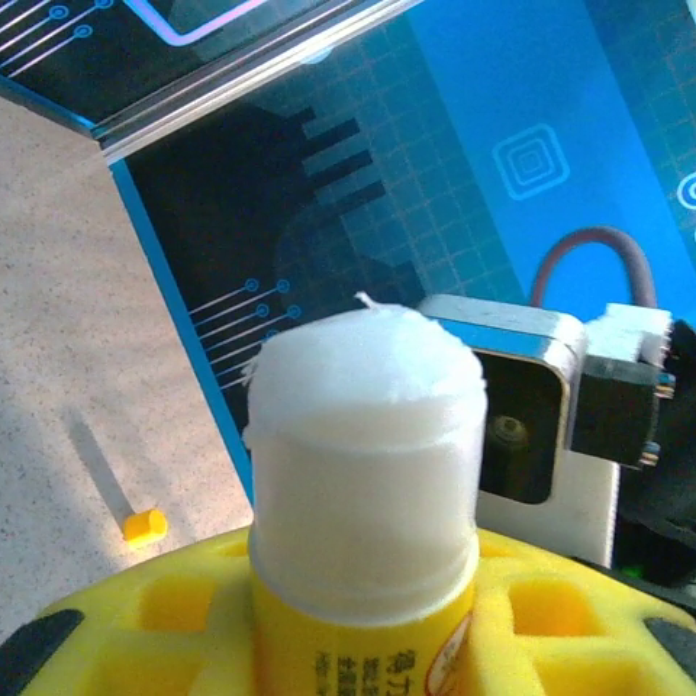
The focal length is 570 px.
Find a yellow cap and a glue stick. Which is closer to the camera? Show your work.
Yellow cap: pixel (145, 528), depth ~ 46.0 cm
Glue stick: pixel (369, 398), depth ~ 5.4 cm
Comparison: 5.4 < 46.0
Answer: glue stick
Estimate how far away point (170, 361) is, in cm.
65.0
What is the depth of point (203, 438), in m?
0.653
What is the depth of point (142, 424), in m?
0.547
